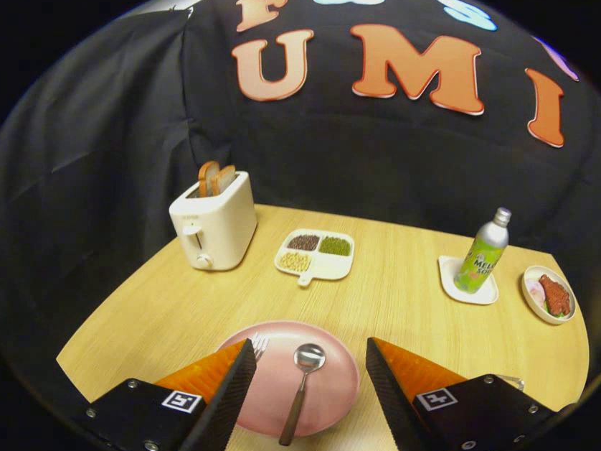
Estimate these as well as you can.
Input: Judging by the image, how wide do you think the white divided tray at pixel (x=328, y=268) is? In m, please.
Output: about 0.166 m
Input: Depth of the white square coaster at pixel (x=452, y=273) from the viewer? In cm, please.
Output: about 45.4 cm
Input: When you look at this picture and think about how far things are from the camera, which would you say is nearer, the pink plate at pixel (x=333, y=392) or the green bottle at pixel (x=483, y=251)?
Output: the pink plate
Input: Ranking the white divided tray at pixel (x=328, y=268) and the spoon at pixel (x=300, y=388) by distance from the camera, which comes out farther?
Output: the white divided tray
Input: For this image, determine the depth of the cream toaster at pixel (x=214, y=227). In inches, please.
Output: about 15.5 in
